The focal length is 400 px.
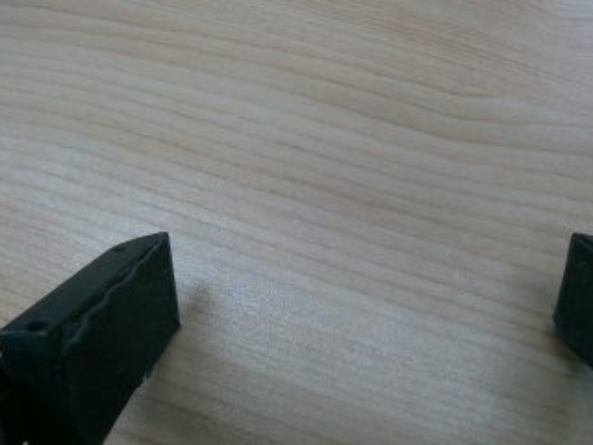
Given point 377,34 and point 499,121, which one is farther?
point 377,34

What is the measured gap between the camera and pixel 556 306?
0.09 m

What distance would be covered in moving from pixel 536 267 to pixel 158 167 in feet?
0.35

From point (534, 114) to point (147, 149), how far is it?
118 mm

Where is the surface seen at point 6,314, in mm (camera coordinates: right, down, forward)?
(-70, 22, 103)

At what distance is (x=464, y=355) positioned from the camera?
8.8cm

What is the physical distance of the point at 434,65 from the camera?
5.13 inches

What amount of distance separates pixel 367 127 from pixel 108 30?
0.333 ft

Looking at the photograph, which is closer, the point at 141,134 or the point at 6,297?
the point at 6,297

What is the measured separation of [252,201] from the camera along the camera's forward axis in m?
0.11

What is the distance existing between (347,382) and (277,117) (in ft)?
0.26

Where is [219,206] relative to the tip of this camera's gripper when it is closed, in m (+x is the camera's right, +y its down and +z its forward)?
(-0.039, -0.011, 0.001)

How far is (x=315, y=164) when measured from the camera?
0.379 feet

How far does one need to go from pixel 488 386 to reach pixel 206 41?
13.6 cm

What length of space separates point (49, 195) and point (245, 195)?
0.06 m

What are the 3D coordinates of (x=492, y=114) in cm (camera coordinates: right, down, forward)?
(6.0, -3.3, 11.9)

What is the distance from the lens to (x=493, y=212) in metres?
0.10

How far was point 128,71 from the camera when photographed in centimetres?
13.9

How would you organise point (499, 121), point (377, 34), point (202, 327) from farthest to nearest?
point (377, 34), point (499, 121), point (202, 327)

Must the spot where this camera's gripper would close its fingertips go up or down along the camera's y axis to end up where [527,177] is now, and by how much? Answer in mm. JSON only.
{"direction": "up", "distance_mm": 19}

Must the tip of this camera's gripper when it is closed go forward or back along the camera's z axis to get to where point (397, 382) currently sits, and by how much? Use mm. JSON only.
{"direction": "back", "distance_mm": 24}

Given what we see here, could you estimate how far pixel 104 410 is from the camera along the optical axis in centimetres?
6.5

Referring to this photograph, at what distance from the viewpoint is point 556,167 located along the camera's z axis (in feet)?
0.36

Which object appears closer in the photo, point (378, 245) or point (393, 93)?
point (378, 245)

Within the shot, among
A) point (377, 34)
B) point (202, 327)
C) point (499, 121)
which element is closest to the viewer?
point (202, 327)

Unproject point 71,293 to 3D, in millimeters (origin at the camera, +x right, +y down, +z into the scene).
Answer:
(-34, 11, 64)

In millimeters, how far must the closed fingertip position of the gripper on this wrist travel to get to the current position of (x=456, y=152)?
39
